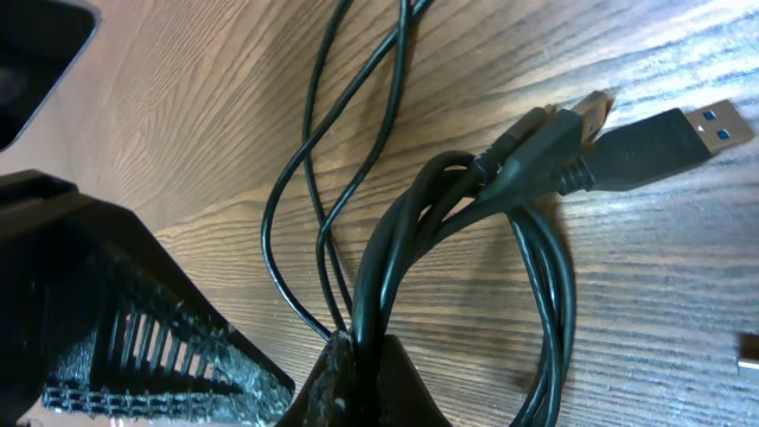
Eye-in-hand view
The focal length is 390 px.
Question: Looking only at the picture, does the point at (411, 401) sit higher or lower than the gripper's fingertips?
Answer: lower

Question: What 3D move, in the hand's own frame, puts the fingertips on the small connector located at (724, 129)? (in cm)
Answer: 9.2 right; 4.9 up; 3.0 forward

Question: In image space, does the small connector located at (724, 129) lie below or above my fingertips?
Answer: above

